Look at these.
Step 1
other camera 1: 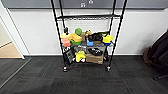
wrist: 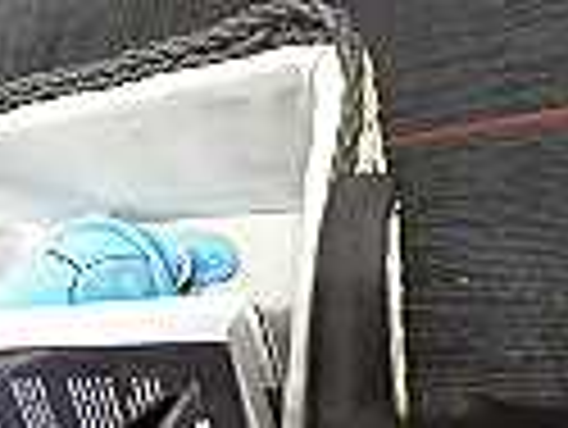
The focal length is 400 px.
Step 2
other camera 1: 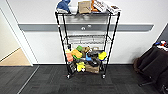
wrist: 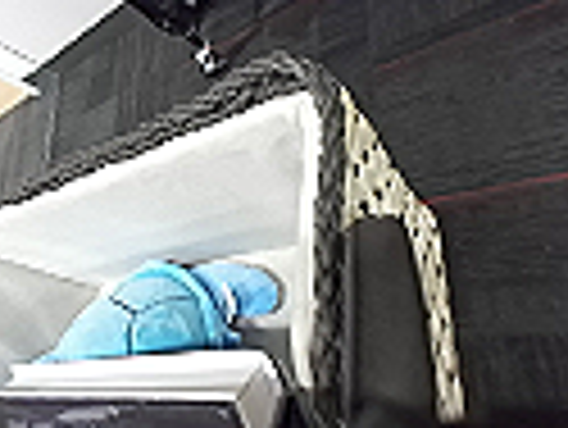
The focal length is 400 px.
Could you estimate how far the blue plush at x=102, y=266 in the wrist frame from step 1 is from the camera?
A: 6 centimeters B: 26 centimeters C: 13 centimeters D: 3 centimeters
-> B
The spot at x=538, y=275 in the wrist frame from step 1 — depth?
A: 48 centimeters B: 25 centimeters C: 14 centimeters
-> B
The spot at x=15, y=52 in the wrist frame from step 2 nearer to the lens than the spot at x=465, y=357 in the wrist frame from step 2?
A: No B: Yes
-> A
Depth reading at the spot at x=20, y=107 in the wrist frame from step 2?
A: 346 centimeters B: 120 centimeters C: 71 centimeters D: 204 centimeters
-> D
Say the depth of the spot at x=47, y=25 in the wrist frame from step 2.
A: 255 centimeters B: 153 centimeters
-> B
